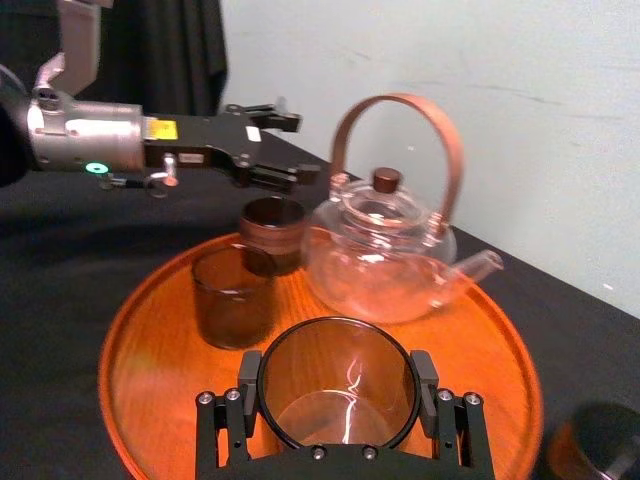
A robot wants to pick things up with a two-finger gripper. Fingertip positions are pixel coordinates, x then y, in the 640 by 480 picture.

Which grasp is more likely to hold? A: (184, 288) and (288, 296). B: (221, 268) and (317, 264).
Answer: A

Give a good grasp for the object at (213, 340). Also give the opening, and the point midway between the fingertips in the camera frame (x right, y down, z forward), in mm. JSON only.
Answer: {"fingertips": [[180, 298], [287, 291]], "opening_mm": 87, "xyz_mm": [-72, 41, 327]}

